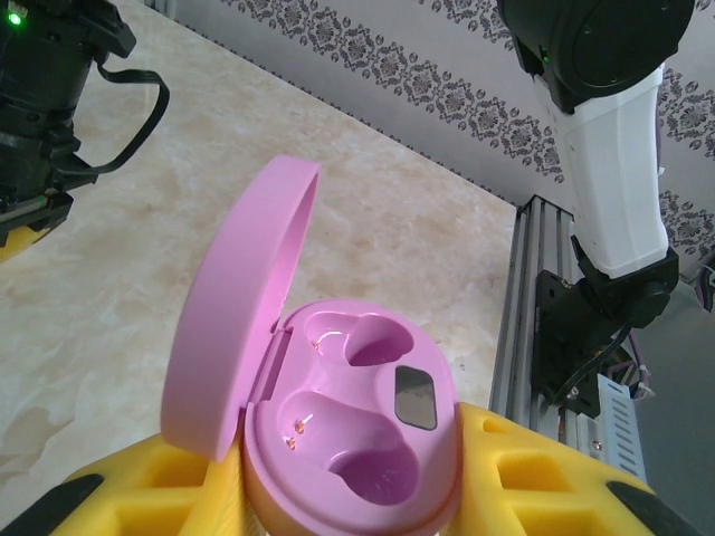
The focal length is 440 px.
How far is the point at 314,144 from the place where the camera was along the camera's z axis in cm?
59.3

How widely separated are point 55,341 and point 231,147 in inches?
11.96

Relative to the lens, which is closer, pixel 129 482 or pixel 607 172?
pixel 129 482

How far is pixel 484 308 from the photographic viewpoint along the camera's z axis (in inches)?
18.92

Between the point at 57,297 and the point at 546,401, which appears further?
the point at 546,401

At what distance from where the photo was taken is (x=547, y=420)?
1.328ft

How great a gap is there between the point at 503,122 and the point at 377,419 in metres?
0.70

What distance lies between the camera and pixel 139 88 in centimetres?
53.6

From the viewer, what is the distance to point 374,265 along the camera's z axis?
0.47 metres

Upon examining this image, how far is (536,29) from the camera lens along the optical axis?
231 millimetres

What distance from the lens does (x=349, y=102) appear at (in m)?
0.75

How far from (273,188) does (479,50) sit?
26.72 inches

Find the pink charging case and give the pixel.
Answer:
[358,447]

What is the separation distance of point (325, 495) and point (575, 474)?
37 millimetres

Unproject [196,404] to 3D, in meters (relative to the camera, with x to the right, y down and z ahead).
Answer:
(-0.022, 0.019, 0.062)

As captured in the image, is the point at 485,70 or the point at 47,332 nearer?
the point at 47,332

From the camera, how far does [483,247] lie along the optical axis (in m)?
0.57

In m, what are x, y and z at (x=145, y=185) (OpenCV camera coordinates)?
(-0.199, -0.084, 0.426)
